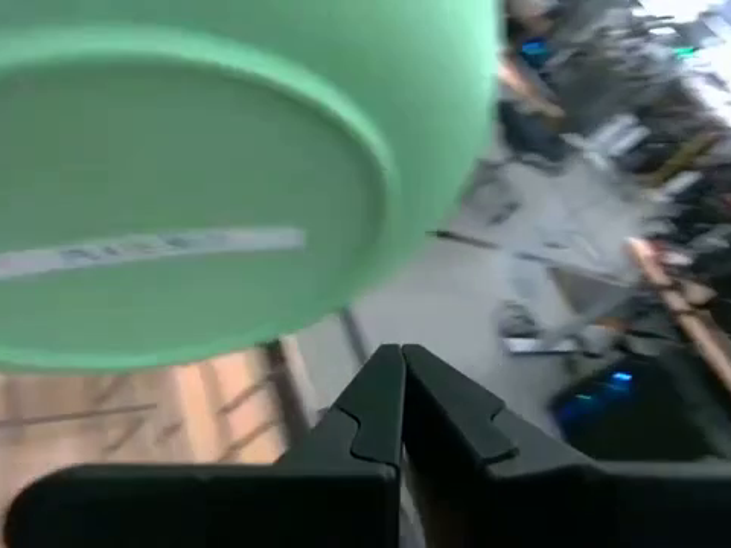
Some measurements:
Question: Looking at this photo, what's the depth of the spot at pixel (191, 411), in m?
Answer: 0.43 meters

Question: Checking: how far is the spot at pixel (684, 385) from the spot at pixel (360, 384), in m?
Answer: 2.36 meters

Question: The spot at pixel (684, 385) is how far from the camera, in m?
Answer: 2.01 meters

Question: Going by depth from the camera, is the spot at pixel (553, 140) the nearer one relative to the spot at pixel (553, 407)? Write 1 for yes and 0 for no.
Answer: 0

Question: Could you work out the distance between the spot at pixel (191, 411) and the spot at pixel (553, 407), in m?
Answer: 2.27 meters

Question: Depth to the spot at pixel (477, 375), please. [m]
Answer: 2.19 meters

